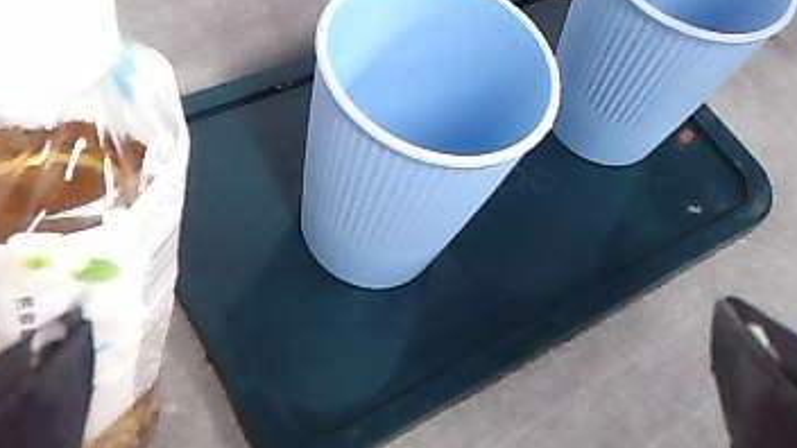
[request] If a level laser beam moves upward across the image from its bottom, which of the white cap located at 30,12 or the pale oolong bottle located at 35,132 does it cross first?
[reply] the pale oolong bottle
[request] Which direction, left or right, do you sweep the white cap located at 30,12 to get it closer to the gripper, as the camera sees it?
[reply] right
